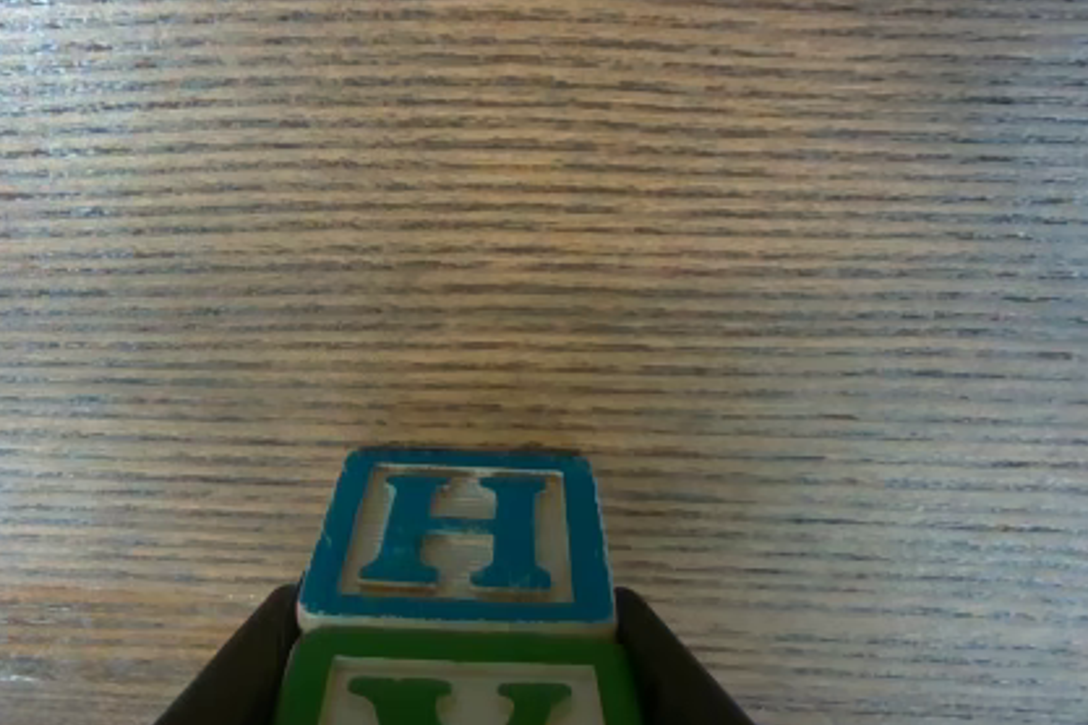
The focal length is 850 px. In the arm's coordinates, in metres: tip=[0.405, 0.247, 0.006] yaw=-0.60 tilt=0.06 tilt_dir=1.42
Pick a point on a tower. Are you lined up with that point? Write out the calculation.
Tower: pixel (457, 567)
Spot straight below the gripper: (461, 540)
Error right in the image: about 0.001 m
Error up in the image: about 0.013 m (as if seen from straight overhead; perspective puts the point's pixel below the landing spot)
Image right, in the arm's axes = (cos(yaw), sin(yaw)) = (cos(-0.60), sin(-0.60)) = (0.825, -0.565)
Image up, in the arm's axes = (-sin(yaw), cos(yaw)) = (0.565, 0.825)
Move = error right * image right + error up * image up = 0.001 * (0.825, -0.565) + 0.013 * (0.565, 0.825) = (0.008, 0.010) m
Target = tip + move = (0.405, 0.247) + (0.008, 0.010) = (0.413, 0.257) m
Distance to move = sqrt(0.008^2 + 0.010^2) = 0.013 m
Lined up (within 0.02 m)? 0.013 < 0.02, so yes
